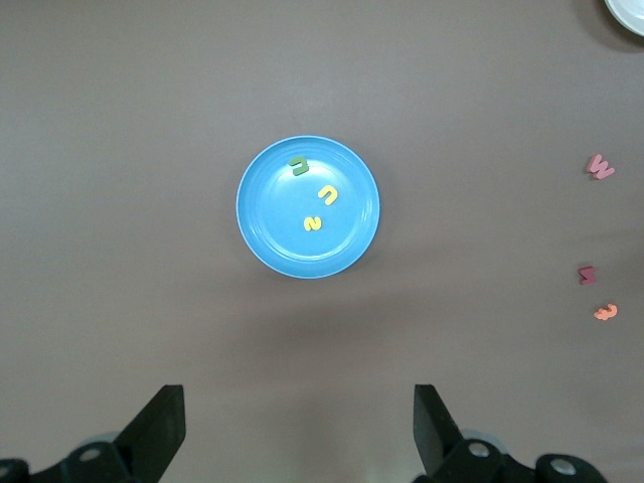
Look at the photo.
estimated width of the blue plate near x=271, y=211 - 19.8 centimetres
range to the blue plate near x=271, y=211 - 55.4 centimetres
